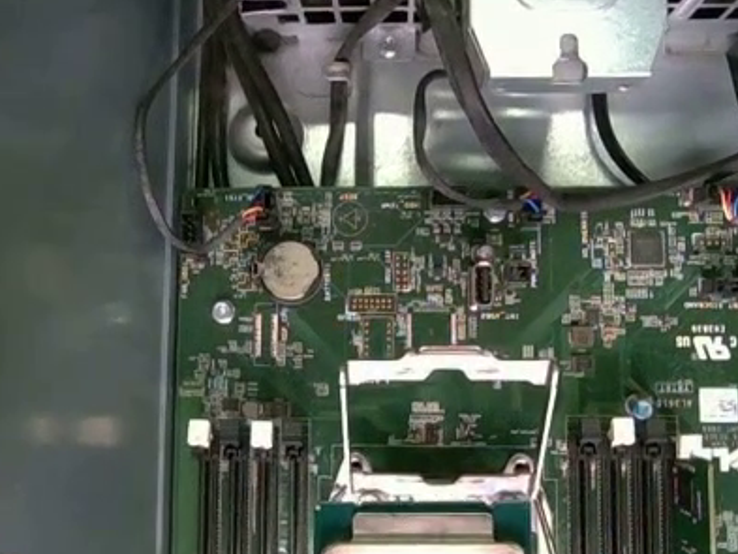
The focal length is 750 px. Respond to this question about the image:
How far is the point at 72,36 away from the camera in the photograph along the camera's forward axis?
0.576ft

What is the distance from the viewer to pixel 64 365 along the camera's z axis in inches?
6.94

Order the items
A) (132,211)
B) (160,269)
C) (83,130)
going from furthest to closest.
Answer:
(160,269) > (132,211) > (83,130)

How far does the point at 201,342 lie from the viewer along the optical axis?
25.8 cm

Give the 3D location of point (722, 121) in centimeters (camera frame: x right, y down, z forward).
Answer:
(13.0, -5.7, 27.4)

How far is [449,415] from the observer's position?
0.831ft

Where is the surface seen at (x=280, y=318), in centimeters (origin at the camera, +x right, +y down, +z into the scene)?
(-3.1, 1.4, 25.8)

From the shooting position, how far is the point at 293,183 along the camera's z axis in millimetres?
274

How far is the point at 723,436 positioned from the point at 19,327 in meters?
0.219

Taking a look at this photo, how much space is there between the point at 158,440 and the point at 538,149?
16.9 cm

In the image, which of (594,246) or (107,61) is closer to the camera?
(107,61)

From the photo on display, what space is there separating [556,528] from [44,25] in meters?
0.211

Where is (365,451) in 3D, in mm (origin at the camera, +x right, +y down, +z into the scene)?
(-1, 59, 253)

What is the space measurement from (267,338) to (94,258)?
0.078 meters

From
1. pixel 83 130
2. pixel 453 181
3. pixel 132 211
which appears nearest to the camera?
pixel 83 130

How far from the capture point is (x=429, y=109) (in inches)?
10.95

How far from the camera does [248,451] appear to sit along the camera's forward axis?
9.83 inches

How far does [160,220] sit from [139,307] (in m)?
0.027

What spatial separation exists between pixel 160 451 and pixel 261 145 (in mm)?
116

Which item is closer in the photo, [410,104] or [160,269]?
[160,269]

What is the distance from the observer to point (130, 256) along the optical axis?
22.0cm

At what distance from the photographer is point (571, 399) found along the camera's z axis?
25.3 cm
